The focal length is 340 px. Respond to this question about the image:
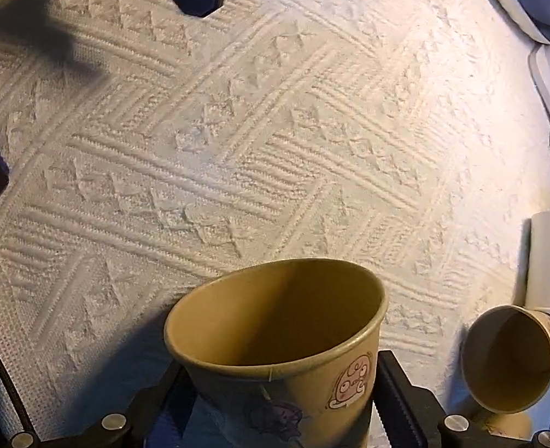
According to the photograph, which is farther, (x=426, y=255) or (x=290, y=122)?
(x=426, y=255)

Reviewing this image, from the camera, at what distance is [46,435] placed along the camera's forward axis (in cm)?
10.2

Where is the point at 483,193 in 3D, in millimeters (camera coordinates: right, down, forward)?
(146, -26, 206)

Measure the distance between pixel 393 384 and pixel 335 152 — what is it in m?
0.108

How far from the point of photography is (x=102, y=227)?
0.119 m

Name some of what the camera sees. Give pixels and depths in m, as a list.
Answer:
- brown paper cup [289, 380]: 0.070 m

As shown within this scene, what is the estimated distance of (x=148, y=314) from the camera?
0.412 ft

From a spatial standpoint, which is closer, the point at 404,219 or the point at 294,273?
the point at 294,273

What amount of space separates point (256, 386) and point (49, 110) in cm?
12.8

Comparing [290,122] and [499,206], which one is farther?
[499,206]

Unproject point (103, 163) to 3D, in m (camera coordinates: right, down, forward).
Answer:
(-0.067, -0.026, 0.119)

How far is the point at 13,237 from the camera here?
10.4 centimetres

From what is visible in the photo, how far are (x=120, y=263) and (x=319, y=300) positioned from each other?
0.263 feet

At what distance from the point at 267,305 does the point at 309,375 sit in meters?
0.066

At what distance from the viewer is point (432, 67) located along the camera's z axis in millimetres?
187

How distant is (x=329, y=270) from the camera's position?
12.6 cm

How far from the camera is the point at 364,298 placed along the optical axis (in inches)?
4.34

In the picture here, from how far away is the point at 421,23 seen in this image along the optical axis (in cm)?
18.4
